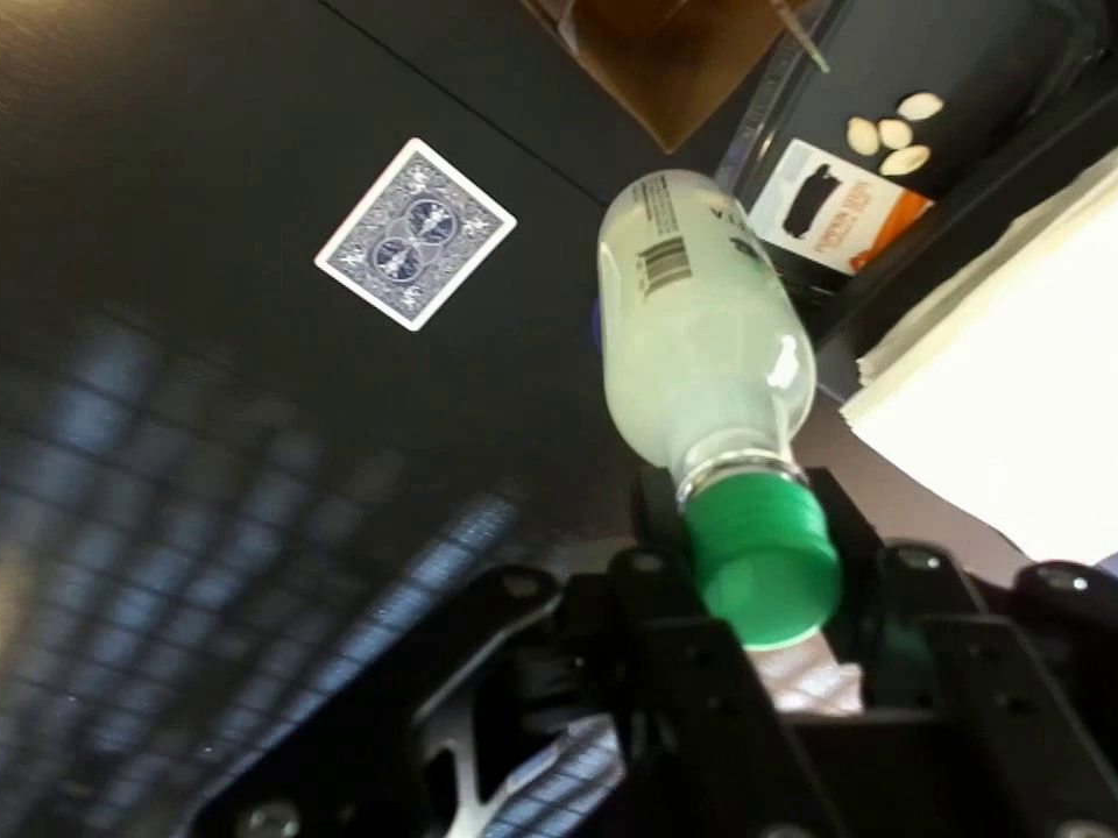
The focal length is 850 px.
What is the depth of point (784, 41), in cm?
36.9
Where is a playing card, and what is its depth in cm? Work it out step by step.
Location: (425, 225)
Endpoints: (363, 198), (463, 280)
Apparent size = √((463 − 363)² + (280 − 198)²) = 129 px
True size ≈ 6.3 cm
Distance = focal length × true size ÷ apparent size = 850 × 6.3 ÷ 129 = 41.5 cm
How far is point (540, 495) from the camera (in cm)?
53.7
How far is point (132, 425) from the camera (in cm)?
49.2
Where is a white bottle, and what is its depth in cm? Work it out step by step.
Location: (710, 368)
Endpoints: (636, 450), (813, 363)
Apparent size = √((813 − 636)² + (450 − 363)²) = 197 px
True size ≈ 4.6 cm
Distance = focal length × true size ÷ apparent size = 850 × 4.6 ÷ 197 = 19.8 cm
